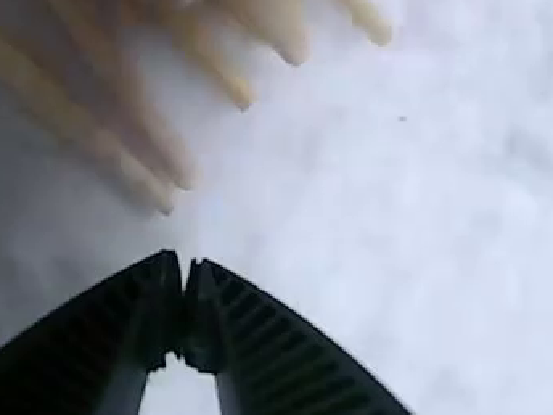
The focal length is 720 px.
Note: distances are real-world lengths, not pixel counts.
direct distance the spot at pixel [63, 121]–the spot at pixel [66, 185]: 13 mm
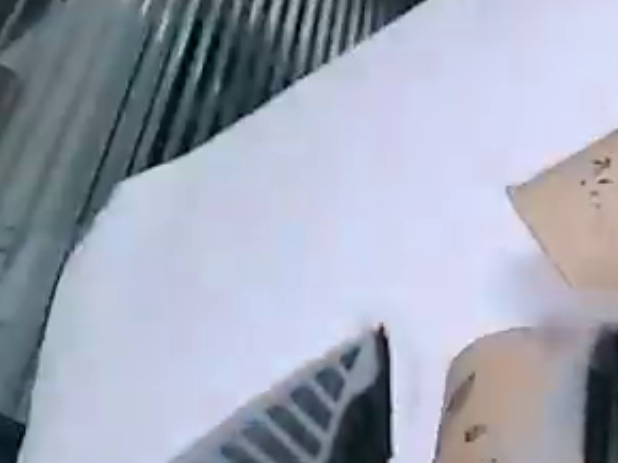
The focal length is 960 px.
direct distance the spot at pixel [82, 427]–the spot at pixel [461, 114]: 272 mm
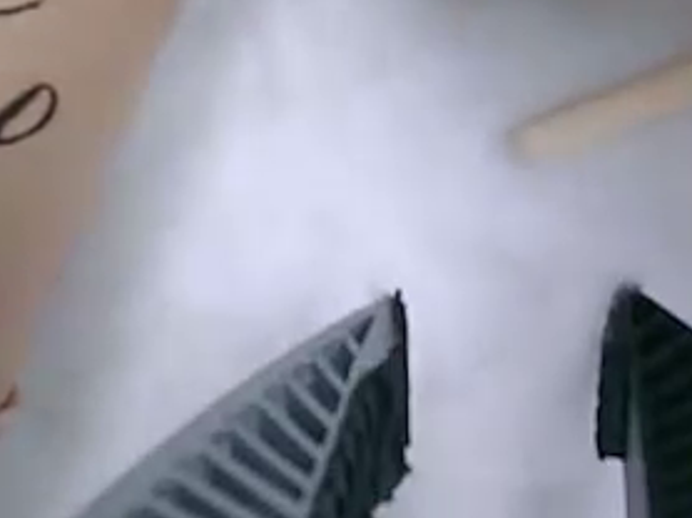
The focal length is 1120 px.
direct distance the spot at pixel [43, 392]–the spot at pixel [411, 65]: 68 mm
